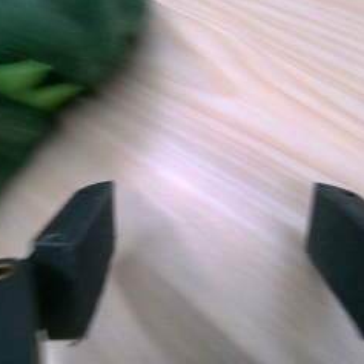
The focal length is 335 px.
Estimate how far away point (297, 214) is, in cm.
11.7
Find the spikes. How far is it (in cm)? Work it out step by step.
Location: (22, 82)
Edges: (18, 101), (32, 60)
Apparent size = √((32 - 18)² + (101 - 60)²) = 43 px
True size ≈ 1.5 cm
Distance = focal length · true size / apparent size = 335 · 1.5 / 43 = 11.7 cm
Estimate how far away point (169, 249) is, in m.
0.113
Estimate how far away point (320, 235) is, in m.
0.087
